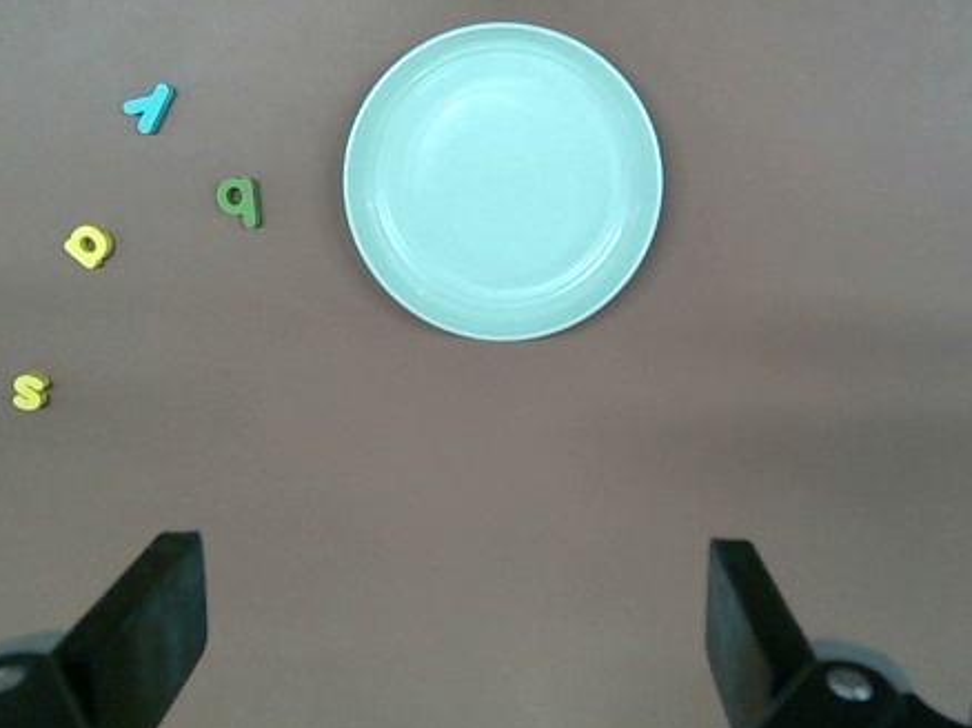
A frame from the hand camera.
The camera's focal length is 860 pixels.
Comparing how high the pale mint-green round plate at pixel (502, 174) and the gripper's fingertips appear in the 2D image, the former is higher.
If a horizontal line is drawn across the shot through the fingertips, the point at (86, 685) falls below it.
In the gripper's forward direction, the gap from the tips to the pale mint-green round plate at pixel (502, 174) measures 40.2 cm.
